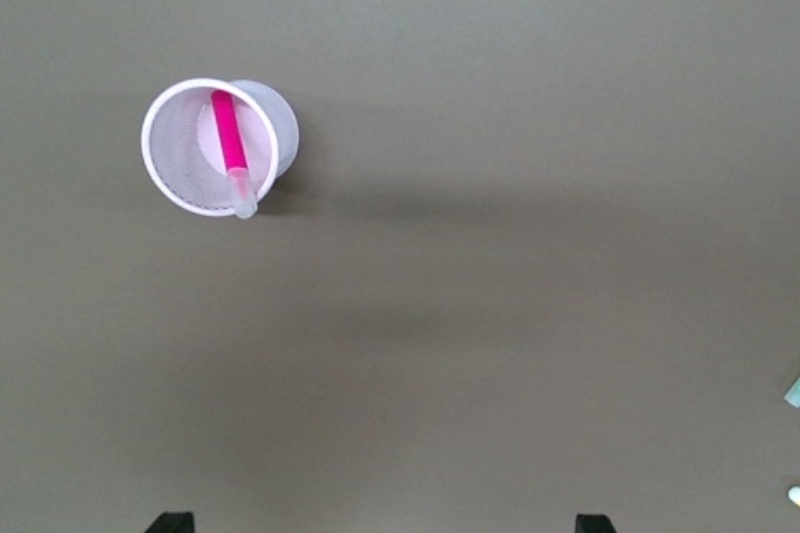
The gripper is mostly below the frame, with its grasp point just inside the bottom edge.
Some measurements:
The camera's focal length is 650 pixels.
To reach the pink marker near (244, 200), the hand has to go left.
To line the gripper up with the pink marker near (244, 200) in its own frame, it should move 11.0 cm to the left and 9.6 cm up.
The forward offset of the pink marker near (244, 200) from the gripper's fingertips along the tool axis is 26.5 cm.
